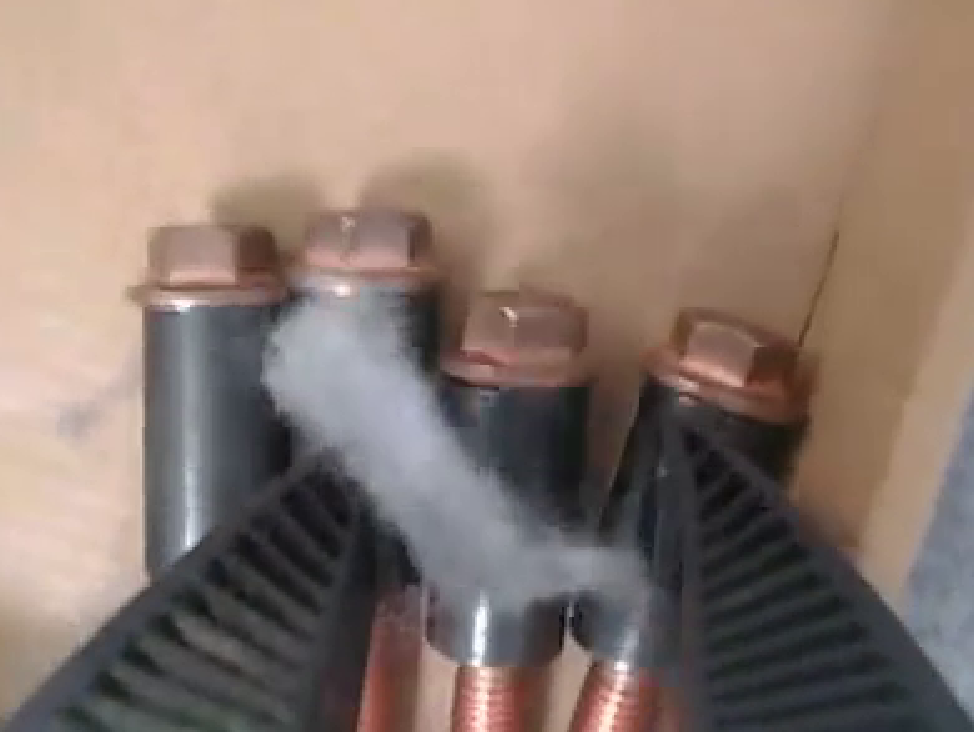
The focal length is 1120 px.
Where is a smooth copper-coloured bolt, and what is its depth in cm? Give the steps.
Location: (723, 361)
Edges: (671, 338), (800, 391)
Size in the image = √((800 − 671)² + (391 − 338)²) = 139 px
True size ≈ 1.7 cm
Depth = focal length × true size / size in the image = 1120 × 1.7 / 139 = 13.7 cm
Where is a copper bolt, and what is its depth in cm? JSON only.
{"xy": [615, 710], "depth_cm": 14.2}
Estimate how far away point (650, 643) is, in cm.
13.8
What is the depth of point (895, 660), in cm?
9.2
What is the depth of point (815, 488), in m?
0.131
